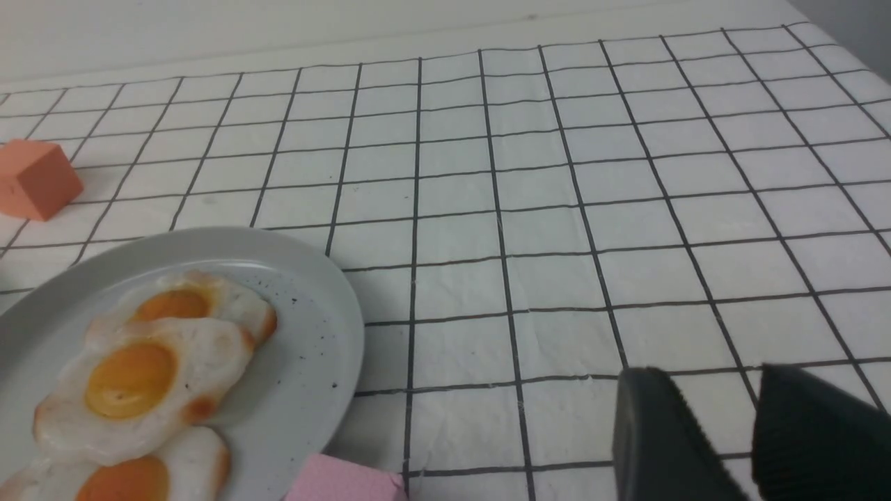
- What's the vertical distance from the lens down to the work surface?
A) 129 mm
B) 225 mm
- B
